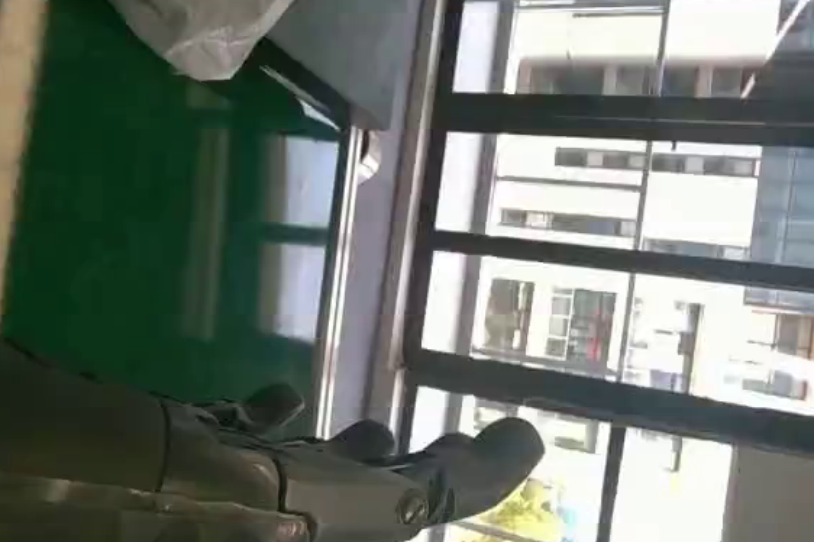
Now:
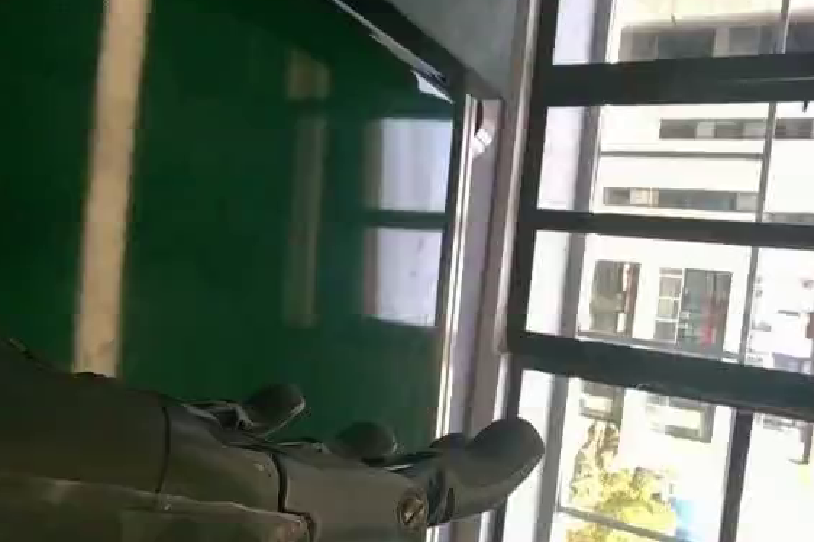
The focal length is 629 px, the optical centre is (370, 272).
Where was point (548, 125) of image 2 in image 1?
[447, 149]
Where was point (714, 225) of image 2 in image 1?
[597, 251]
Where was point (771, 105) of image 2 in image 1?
[647, 142]
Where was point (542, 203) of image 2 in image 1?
[440, 223]
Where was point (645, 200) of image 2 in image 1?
[540, 223]
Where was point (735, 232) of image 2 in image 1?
[616, 257]
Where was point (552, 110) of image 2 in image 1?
[451, 135]
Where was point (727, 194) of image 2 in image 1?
[612, 220]
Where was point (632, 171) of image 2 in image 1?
[527, 195]
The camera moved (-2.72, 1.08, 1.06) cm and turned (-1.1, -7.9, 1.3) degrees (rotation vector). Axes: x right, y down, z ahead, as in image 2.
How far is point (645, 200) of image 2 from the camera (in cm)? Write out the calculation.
Same point in image 1: (540, 223)
Lens distortion: small
With the camera's turn undone = (540, 223) rotated by (1.1, 7.9, -1.3) degrees = (636, 203)
Disparity in x = 636 − 645 = -9 px, too small to triangulate
Depth ≈ 167.6 cm
